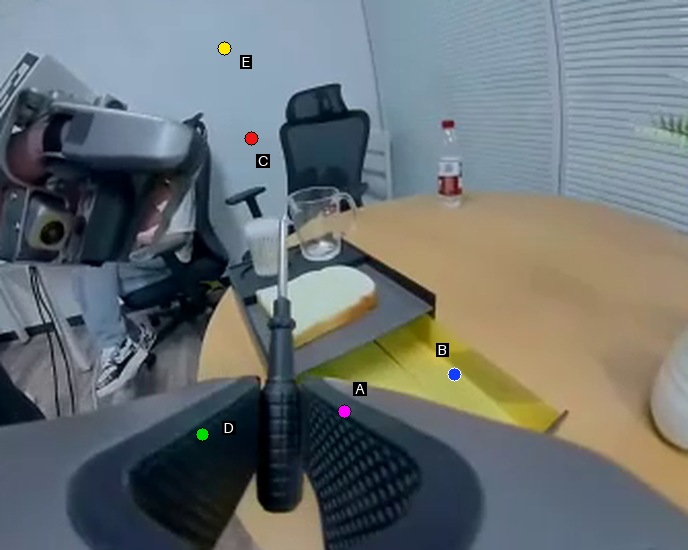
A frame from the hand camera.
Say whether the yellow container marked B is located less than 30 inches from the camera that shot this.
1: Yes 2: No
1
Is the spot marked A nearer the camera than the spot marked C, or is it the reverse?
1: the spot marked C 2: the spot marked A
2
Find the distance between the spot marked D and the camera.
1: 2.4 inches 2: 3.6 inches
1
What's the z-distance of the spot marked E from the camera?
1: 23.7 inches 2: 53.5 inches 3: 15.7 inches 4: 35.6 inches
2
